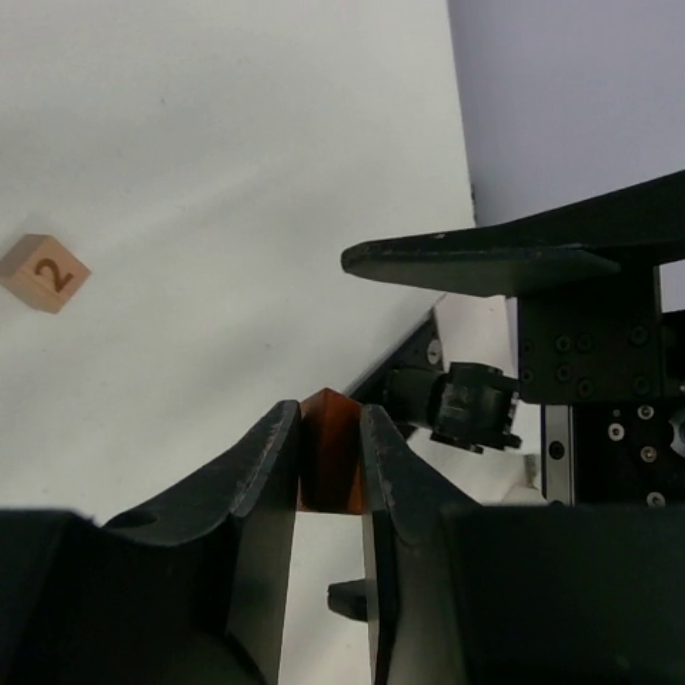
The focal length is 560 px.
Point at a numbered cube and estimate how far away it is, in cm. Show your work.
Pixel: (40, 271)
Edges: (13, 249), (69, 297)
Apparent size = √((69 − 13)² + (297 − 249)²) = 74 px
Real size ≈ 3.6 cm
Distance = focal length × real size / apparent size = 560 × 3.6 / 74 = 27.2 cm
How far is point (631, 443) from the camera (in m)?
0.178
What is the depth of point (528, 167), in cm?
69.5
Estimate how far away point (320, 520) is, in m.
0.546
